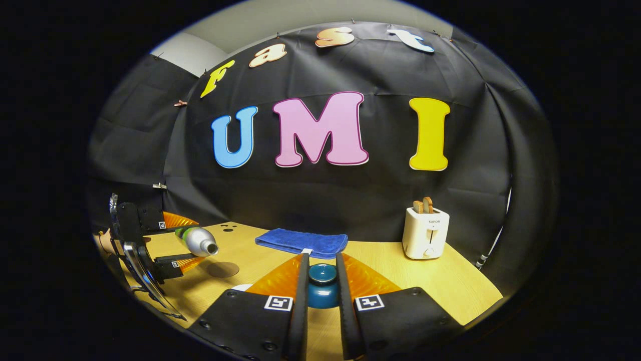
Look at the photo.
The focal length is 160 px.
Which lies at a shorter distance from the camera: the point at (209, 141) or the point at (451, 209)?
the point at (451, 209)
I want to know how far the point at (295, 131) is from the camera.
approx. 63.1 centimetres
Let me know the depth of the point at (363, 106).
approx. 52.9 centimetres
